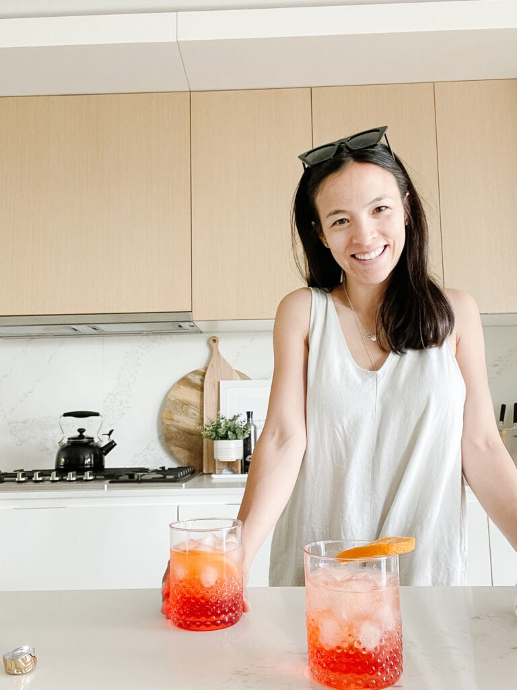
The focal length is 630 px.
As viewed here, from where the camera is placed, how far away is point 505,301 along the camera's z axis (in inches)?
100

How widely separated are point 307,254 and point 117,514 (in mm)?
1407

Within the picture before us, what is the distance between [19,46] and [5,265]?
845 mm

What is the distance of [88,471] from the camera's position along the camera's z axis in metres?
2.51

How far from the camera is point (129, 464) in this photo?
289 centimetres

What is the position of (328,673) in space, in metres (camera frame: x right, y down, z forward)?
(0.06, 0.27, 0.52)

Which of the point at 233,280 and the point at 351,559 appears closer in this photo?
the point at 351,559

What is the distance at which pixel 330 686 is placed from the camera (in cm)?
52

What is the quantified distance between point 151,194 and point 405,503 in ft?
6.34

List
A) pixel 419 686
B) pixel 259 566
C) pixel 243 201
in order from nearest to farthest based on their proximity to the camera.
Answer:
pixel 419 686, pixel 259 566, pixel 243 201

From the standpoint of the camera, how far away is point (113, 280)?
261 cm

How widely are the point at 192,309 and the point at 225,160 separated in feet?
2.13

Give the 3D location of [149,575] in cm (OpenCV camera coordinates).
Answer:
(-38, 81, 223)

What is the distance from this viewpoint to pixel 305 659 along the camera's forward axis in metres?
0.57

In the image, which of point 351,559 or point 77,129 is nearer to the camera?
point 351,559

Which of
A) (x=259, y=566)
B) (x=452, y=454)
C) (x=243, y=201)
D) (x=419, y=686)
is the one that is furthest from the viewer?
(x=243, y=201)

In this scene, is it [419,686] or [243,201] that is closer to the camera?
[419,686]

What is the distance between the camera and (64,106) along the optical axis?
2.72m

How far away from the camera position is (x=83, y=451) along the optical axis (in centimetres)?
257

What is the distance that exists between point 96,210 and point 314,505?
6.24ft

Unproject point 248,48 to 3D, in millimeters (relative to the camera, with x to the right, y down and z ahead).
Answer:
(-37, -1136, 2430)

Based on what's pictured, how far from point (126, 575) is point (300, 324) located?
145 centimetres

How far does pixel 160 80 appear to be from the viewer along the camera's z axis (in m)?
2.62
